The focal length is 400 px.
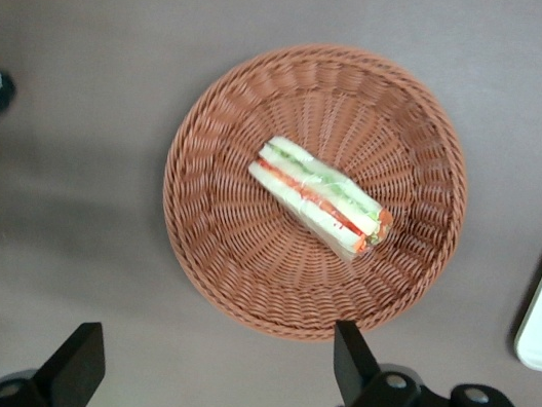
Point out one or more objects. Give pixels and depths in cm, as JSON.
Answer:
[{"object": "basket", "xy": [235, 252], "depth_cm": 44.4}]

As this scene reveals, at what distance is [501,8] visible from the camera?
1.281 ft

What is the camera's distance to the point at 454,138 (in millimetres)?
369

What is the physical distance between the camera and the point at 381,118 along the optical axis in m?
0.407

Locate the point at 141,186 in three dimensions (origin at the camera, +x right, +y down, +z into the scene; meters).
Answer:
(-0.143, -0.019, 0.437)

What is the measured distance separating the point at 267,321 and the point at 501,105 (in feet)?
1.094

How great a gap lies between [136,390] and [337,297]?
0.283 meters

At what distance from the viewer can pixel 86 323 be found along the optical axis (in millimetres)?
142

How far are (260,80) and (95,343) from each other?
28.6cm

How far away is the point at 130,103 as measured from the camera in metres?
0.415

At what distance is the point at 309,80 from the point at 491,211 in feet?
0.824

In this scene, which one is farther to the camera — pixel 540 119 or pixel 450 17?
pixel 540 119

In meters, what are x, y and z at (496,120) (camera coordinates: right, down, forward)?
(0.238, -0.087, 0.418)

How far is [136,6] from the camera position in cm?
39.1

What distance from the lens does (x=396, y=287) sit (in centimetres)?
42.0

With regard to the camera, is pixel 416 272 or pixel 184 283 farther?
pixel 184 283

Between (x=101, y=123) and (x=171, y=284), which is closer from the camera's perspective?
(x=101, y=123)

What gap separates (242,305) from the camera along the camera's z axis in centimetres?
41.7
